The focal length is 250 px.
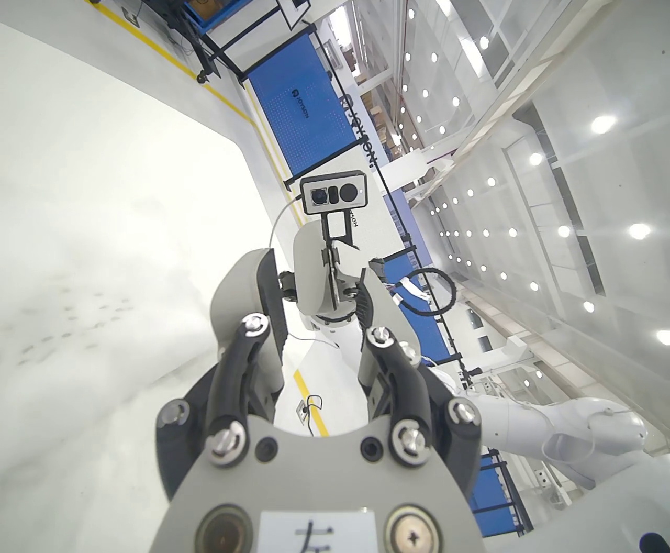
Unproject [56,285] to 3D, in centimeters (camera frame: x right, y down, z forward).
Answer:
(-24.2, 0.7, 21.0)

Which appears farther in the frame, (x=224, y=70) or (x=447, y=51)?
(x=447, y=51)

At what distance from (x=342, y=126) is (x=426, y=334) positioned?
272.6 centimetres

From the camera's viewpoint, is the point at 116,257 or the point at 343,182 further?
the point at 116,257

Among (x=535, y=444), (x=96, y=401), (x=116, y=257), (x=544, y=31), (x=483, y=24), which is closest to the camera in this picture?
(x=96, y=401)

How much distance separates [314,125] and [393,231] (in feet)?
5.255

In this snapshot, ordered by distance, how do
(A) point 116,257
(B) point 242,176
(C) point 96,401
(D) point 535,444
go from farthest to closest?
(B) point 242,176 > (D) point 535,444 > (A) point 116,257 > (C) point 96,401

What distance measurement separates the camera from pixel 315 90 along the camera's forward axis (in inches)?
114.41

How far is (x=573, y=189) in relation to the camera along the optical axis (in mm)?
3418

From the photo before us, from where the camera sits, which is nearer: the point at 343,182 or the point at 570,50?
the point at 343,182

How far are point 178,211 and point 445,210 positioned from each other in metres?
7.064

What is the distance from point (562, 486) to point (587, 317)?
10.215ft

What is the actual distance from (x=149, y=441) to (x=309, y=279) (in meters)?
0.248

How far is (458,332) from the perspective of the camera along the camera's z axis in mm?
6299

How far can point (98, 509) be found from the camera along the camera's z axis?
0.592ft

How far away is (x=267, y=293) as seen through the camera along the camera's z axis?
97mm

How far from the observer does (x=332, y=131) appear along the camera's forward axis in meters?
2.973

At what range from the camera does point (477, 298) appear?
659.6 centimetres

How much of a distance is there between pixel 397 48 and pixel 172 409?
6.581 meters

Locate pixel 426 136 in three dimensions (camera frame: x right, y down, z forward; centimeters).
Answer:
(240.1, -333.5, 581.3)

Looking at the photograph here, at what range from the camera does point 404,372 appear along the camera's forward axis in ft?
0.250

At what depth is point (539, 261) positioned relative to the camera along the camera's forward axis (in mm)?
4583

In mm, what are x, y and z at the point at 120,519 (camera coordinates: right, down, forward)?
(-177, 208, 191)
